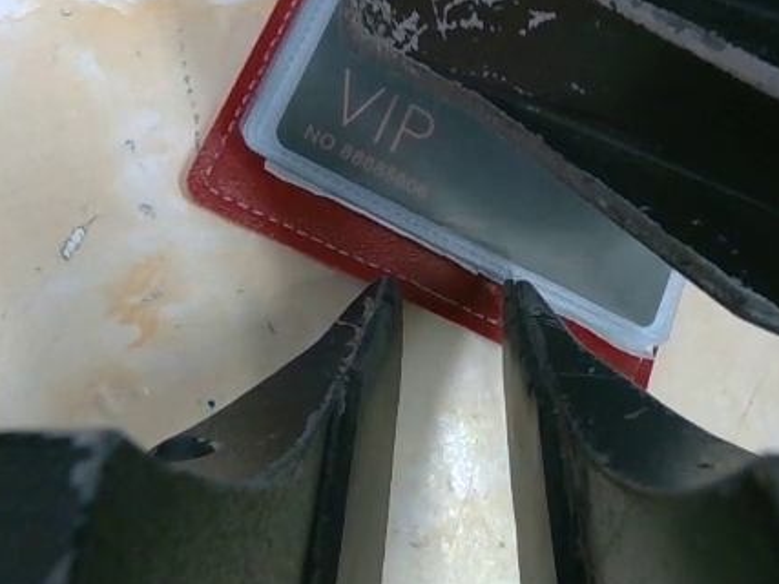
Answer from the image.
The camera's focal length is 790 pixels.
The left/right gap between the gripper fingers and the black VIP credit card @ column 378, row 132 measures 13 millimeters left.
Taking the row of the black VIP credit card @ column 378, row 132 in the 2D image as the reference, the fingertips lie below it.
